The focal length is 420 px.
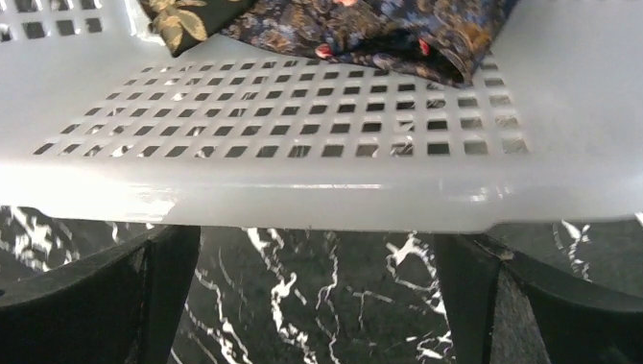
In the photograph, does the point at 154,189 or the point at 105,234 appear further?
the point at 105,234

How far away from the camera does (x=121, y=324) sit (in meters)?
0.10

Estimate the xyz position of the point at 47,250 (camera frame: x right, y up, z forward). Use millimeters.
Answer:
(-193, -48, 299)

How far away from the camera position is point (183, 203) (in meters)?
0.12

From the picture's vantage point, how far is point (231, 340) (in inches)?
11.60

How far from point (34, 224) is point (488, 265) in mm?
307

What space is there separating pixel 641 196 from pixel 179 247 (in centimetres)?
12.6

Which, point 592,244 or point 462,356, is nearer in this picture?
point 462,356

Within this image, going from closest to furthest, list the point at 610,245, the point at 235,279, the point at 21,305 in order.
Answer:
the point at 21,305, the point at 610,245, the point at 235,279

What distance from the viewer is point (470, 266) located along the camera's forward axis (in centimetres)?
10.9

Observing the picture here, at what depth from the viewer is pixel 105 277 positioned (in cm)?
9.0

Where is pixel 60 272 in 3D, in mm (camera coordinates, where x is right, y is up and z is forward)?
(-58, -20, 94)

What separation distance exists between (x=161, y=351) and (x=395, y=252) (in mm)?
148

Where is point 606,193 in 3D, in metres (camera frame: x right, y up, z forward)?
(0.066, -0.003, 0.094)

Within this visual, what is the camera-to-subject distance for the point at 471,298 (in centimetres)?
10.9

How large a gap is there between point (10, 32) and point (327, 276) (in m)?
0.19

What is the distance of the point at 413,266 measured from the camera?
0.24 metres

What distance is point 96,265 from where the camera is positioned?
0.10 meters

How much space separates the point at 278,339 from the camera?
28.4cm

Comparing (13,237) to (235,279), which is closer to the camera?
(235,279)

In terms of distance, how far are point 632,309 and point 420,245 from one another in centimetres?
17.6

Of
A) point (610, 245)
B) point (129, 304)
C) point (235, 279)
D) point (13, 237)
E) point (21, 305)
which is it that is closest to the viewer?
point (21, 305)
